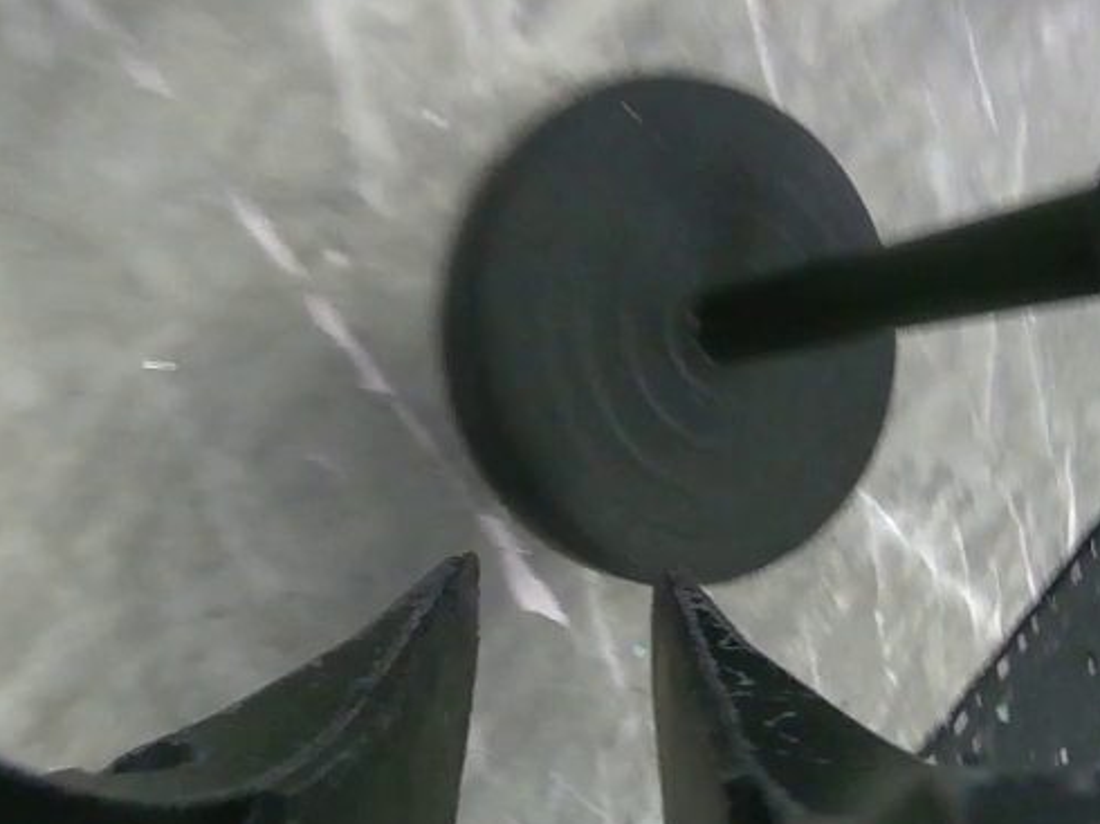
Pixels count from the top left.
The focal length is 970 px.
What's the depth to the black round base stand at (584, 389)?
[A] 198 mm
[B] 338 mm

[A]

